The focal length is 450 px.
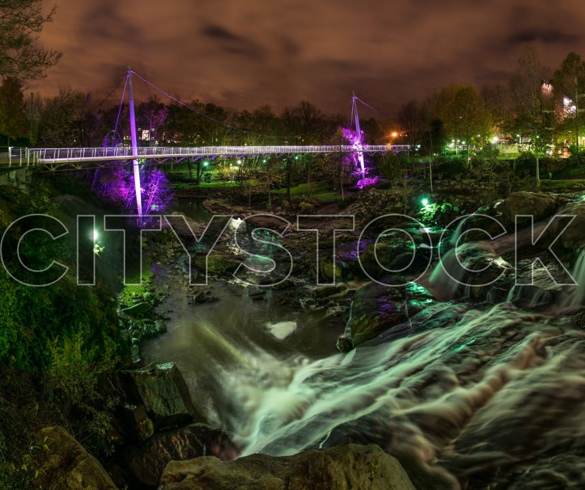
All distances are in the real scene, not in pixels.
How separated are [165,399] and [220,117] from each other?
69.4 meters

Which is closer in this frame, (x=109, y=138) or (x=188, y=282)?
(x=188, y=282)

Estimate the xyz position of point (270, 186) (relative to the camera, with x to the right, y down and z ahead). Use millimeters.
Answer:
(-2822, -7402, 56786)

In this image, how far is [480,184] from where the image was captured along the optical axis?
4001 cm

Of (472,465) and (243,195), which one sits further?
(243,195)

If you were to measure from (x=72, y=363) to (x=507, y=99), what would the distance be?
73.4 m

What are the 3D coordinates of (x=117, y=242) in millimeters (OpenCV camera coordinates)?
(-9243, -127, 23447)

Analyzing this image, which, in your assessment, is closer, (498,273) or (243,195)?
(498,273)

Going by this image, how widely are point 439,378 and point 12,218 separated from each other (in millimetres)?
12375

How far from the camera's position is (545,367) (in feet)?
33.0

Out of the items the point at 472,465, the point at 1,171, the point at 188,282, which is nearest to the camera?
the point at 472,465

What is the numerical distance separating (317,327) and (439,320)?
4.47 m

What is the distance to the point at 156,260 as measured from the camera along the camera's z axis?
2554 cm

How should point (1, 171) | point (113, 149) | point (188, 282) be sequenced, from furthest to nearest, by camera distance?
point (113, 149) → point (188, 282) → point (1, 171)

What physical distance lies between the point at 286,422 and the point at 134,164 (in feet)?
95.3

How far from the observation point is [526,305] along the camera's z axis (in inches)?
551

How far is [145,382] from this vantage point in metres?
10.4

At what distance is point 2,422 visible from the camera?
6755mm

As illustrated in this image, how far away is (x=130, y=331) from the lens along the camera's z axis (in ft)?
49.0

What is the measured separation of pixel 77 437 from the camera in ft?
29.1

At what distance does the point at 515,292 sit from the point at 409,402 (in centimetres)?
701

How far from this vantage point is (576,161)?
127 ft

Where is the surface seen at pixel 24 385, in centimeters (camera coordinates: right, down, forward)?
(-552, 289, 909)
